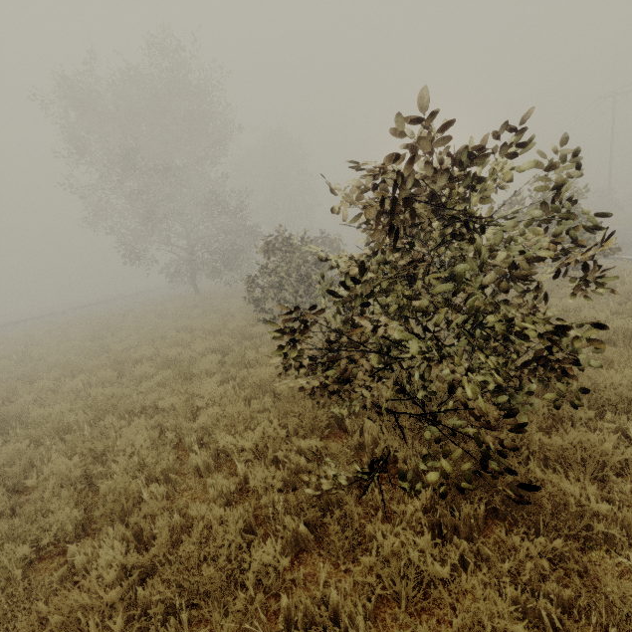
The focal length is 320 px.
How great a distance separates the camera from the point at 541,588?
2434 millimetres

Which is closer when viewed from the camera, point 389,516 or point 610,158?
point 389,516

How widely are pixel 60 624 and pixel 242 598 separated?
5.00ft

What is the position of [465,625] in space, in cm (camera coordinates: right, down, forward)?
(105, 219, 225)

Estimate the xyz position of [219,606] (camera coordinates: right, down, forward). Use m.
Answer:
(-0.83, 2.48, 2.71)

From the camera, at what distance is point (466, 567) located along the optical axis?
2.85 m

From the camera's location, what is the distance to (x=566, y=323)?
260cm

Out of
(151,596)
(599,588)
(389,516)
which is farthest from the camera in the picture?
(389,516)

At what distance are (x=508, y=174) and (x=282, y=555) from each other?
3937 mm

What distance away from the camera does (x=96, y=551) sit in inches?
132

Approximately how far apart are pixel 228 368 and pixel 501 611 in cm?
712

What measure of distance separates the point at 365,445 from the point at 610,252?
10336mm

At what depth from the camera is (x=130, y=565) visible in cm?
318

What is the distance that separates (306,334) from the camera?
3.35m

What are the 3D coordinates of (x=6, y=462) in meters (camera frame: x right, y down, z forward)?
(-5.18, 2.45, 5.31)

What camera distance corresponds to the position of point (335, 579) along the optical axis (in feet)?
9.68

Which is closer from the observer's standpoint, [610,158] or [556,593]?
[556,593]

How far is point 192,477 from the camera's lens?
14.4 ft

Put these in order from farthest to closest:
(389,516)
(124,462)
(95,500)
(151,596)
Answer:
(124,462) > (95,500) > (389,516) > (151,596)

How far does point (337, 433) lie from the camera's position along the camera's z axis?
17.0ft

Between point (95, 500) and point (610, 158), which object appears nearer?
point (95, 500)
